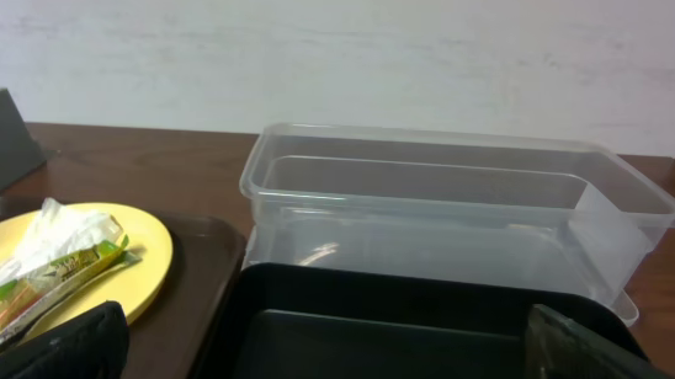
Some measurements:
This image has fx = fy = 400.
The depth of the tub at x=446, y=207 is 29.2 cm.
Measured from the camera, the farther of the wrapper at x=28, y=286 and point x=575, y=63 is point x=575, y=63.
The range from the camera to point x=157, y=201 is 43.8 cm.
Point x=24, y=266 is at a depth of 29.5 cm.
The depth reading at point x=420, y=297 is 29.7 cm.
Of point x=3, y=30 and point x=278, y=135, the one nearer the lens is point x=278, y=135.
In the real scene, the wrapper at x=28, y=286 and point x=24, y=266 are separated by 3.1 cm, point to point.
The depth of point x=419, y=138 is 38.7 cm.
